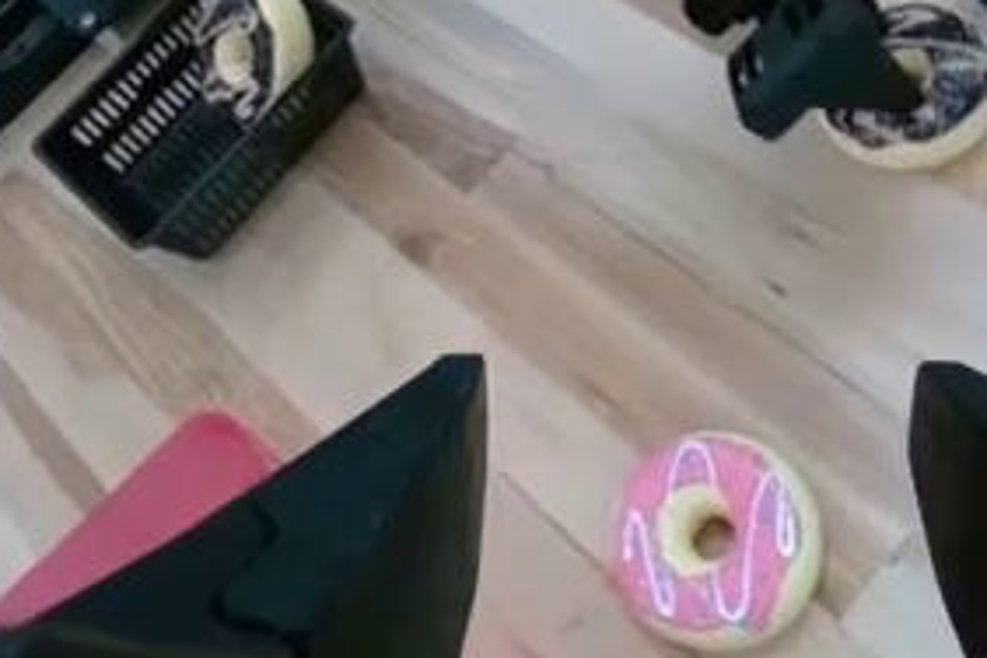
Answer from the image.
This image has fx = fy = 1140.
Can you tell me if the doughnut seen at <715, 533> is narrow enough for a gripper that opens to 20 centimetres? yes
Which side of the image would the doughnut move toward on its way to the black basket seen at <155, 155>, the left or the right? left
Which way, up or down in the image, would the doughnut have to slide to end up at the black basket seen at <155, 155>? up
